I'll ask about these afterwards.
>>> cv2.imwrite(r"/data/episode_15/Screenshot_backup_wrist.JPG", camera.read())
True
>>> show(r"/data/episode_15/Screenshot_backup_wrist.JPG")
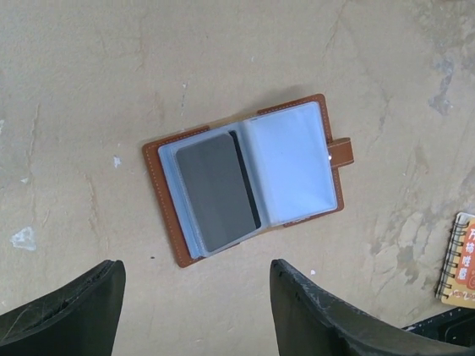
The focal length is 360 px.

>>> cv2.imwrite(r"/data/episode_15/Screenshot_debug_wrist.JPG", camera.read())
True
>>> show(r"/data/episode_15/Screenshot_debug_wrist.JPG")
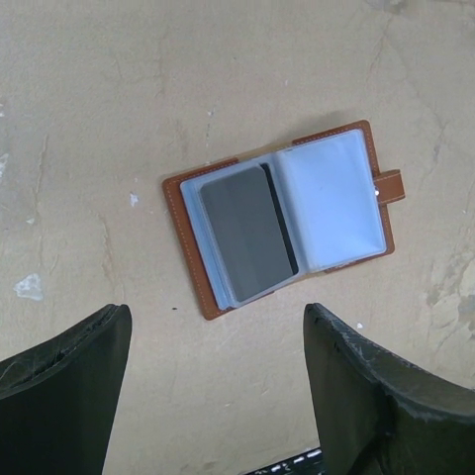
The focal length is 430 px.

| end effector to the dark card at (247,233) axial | 123 millimetres |
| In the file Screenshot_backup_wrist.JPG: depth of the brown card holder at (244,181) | 298 millimetres |
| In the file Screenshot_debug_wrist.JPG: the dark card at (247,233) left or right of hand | right |
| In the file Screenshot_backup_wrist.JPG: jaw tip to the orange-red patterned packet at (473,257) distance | 415 millimetres |
